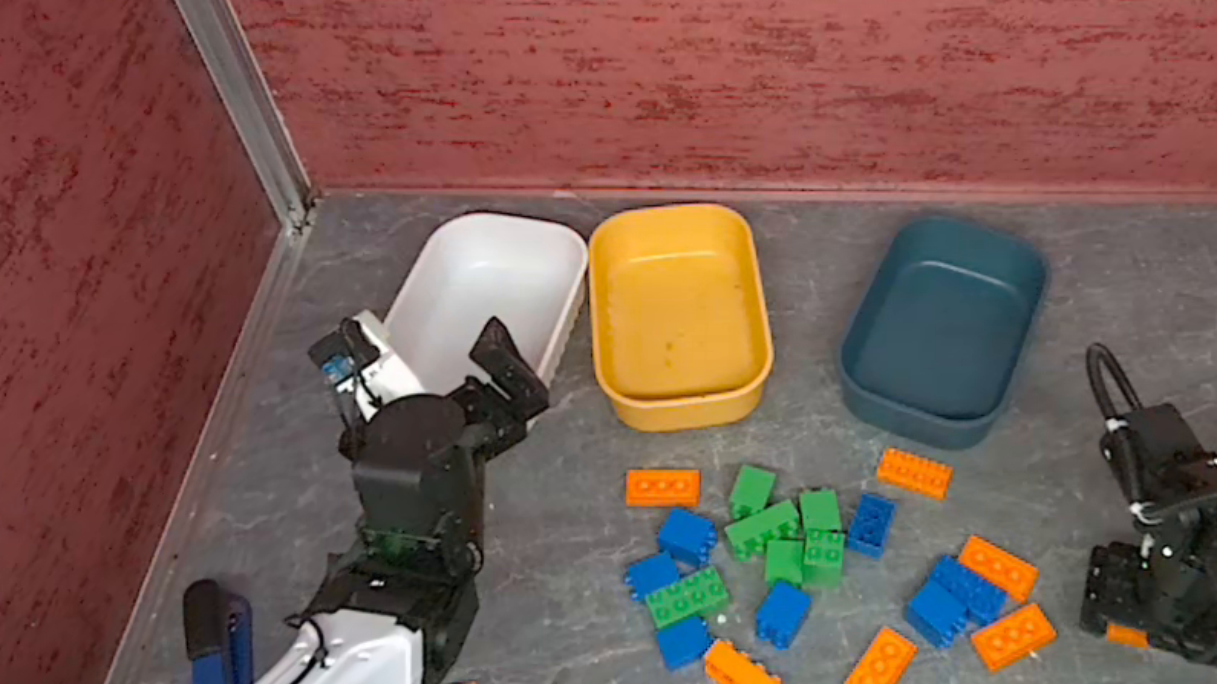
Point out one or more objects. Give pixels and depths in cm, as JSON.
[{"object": "blue lego", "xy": [685, 534], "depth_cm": 95.9}, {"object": "blue lego", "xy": [876, 516], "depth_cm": 97.2}, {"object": "orange lego", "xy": [738, 674], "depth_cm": 87.2}, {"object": "blue lego pair", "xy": [951, 600], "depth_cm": 91.3}, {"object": "teal rectangular container", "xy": [933, 340], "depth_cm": 113.5}, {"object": "blue lego", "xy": [651, 574], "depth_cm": 94.0}]
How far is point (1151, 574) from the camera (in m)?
0.79
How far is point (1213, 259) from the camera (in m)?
1.19
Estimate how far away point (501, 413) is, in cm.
77.9
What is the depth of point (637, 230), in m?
1.13
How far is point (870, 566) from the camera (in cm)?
95.7
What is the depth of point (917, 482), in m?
1.01
